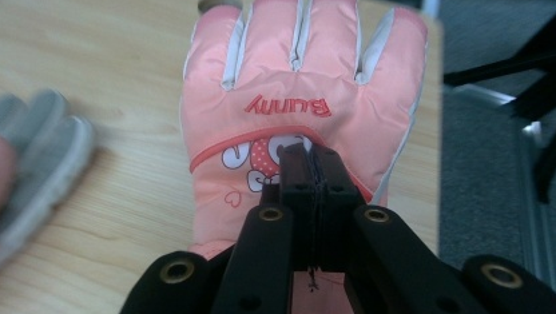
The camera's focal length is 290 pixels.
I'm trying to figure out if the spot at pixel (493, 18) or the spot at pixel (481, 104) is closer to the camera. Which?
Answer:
The nearer one is the spot at pixel (481, 104).
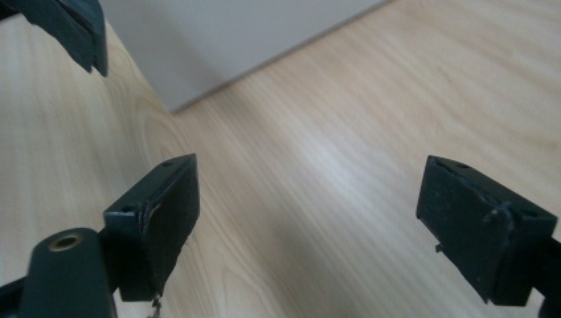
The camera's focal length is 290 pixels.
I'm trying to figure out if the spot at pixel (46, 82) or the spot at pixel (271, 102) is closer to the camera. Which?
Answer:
The nearer one is the spot at pixel (271, 102).
